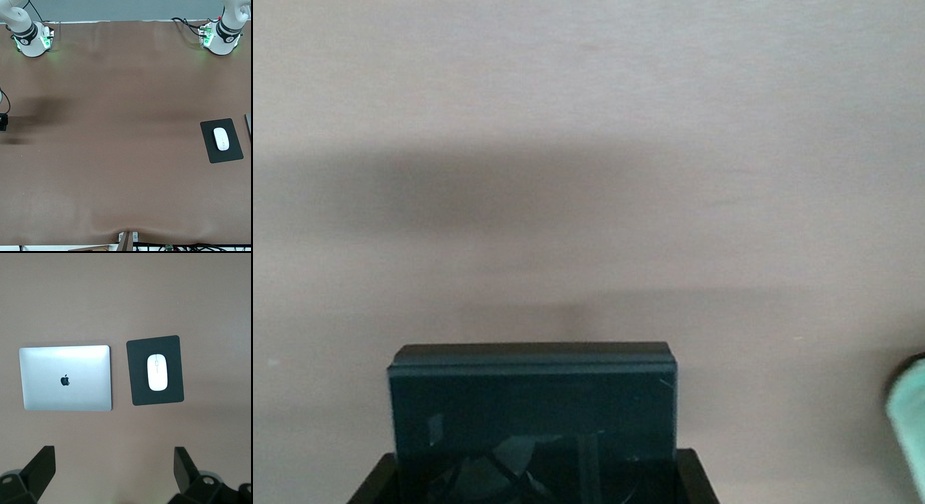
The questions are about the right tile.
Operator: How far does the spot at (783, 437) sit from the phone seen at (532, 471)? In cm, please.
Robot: About 12.9 cm.
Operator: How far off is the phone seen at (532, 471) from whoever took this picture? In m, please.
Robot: About 0.128 m.
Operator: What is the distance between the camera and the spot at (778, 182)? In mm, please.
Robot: About 188 mm.
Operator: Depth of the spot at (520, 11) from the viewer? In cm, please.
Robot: About 17.2 cm.
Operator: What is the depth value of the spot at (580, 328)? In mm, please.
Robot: About 201 mm.
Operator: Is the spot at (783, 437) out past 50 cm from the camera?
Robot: No.
